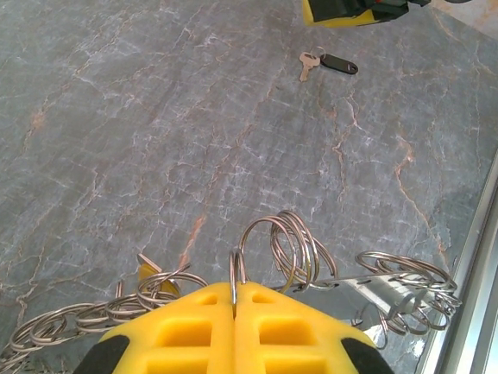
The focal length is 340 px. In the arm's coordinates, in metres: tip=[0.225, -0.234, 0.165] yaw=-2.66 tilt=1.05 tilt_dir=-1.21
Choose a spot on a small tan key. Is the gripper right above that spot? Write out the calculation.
Small tan key: pixel (309, 62)
Going straight down, the gripper lands at: (186, 356)
Offset right in the picture ≈ 0.123 m
Offset up in the picture ≈ 0.313 m
Picture right, in the arm's axes = (cos(yaw), sin(yaw)) = (cos(-2.66), sin(-2.66)) = (-0.886, -0.463)
Picture up, in the arm's axes = (-sin(yaw), cos(yaw)) = (0.463, -0.886)
Move = offset right × picture right + offset up × picture up = 0.123 × (-0.886, -0.463) + 0.313 × (0.463, -0.886) = (0.036, -0.334) m
New position = tip + move = (0.225, -0.234) + (0.036, -0.334) = (0.261, -0.568) m
Length of the move = √(0.036² + (-0.334)²) = 0.336 m
Lined up (within 0.02 m)? 0.336 ≥ 0.02, so no
